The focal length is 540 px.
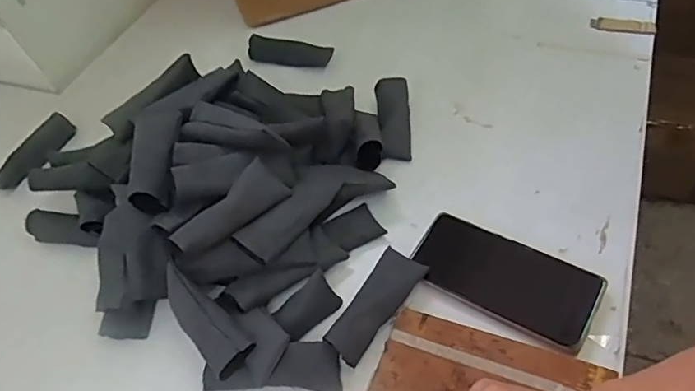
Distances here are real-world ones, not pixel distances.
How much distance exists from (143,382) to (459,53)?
487 mm

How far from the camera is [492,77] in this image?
63.1cm

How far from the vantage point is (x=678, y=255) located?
1.256 meters

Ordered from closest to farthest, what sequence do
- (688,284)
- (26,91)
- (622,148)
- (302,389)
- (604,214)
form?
(302,389) → (604,214) → (622,148) → (26,91) → (688,284)

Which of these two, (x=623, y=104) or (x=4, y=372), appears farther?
(x=623, y=104)

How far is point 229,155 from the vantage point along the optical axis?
487mm

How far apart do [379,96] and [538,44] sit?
0.221 meters

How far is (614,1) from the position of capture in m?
0.697

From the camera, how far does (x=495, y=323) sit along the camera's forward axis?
0.432 metres

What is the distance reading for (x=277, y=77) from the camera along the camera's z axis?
27.93 inches

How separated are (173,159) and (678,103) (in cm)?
110.5

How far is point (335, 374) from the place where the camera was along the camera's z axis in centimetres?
43.0

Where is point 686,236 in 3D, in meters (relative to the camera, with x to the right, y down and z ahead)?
(0.869, 0.105, 1.288)

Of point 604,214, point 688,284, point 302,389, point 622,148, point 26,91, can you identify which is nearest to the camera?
point 302,389

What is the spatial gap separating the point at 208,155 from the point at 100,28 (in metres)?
0.399

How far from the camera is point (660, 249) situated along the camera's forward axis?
1.270 meters

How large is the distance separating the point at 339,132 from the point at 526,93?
241mm

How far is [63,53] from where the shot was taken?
0.737 metres

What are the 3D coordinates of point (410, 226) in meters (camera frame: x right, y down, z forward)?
(0.063, 0.031, 0.522)

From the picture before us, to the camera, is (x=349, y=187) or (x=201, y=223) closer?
(x=201, y=223)

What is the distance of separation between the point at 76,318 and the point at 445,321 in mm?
337

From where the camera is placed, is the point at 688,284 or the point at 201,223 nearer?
the point at 201,223

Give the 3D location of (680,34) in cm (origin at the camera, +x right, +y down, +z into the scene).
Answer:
(92.1, -44.5, 140.9)
